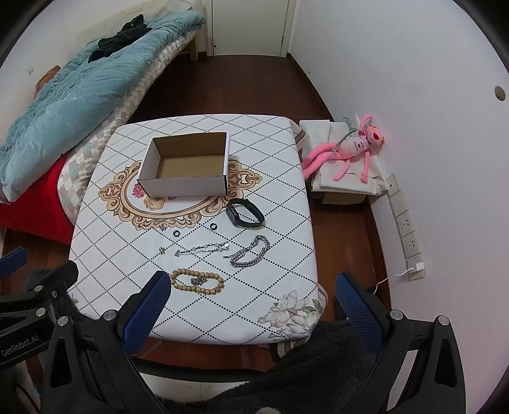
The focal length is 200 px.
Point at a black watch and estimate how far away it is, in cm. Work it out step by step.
Pixel: (232, 213)
Opposite edges: (226, 213), (261, 213)
Span in pixels = 261 - 226 = 35 px
Actual span ≈ 6.6 cm
Depth = focal length · actual span / span in pixels = 200 · 6.6 / 35 = 37.7 cm
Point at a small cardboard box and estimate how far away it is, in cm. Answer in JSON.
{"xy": [190, 164], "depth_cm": 42.7}
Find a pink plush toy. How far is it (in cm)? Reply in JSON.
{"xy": [350, 147], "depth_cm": 75.4}
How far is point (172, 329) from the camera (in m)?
0.28
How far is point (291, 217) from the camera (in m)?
0.39
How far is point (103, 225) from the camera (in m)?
0.35
